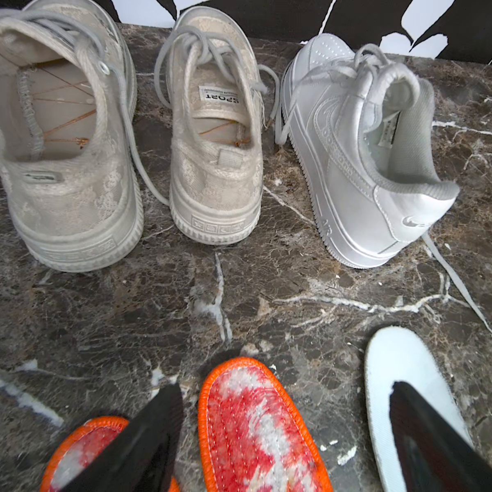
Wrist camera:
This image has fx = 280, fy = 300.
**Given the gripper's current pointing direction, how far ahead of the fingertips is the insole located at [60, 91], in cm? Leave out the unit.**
21.4

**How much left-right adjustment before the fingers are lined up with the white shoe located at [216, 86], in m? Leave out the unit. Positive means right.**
-0.059

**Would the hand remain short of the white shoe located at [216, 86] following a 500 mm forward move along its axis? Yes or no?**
No

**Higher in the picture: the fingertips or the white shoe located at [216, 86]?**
The white shoe located at [216, 86]

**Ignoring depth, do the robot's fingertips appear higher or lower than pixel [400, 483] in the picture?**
Higher

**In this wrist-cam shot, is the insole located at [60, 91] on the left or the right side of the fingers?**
left

